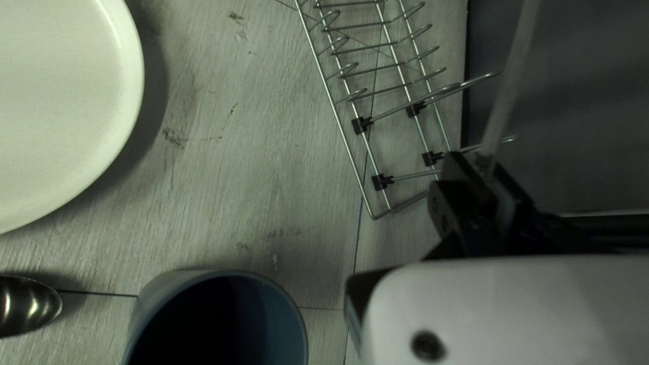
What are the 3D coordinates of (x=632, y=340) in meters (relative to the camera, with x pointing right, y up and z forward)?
(0.057, -0.030, 0.067)

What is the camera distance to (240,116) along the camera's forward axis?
1.143 feet

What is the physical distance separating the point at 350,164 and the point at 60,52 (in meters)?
0.278

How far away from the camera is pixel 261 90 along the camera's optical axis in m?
0.364

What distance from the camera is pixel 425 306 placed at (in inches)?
2.92

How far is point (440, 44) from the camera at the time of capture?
516mm

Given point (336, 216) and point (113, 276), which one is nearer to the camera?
point (113, 276)

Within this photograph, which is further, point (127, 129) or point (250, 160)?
point (250, 160)

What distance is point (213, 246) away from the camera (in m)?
0.319

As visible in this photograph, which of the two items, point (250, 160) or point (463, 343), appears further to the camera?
point (250, 160)

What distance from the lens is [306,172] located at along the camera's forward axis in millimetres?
377

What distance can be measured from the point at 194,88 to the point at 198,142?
0.050m

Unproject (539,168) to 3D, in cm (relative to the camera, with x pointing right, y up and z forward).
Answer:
(28.2, 1.4, 46.8)

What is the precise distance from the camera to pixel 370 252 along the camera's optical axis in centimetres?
40.4

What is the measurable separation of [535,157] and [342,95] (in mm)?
270

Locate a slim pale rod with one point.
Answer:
[510, 80]

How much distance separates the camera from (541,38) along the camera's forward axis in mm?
485

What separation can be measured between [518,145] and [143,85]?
0.459 meters
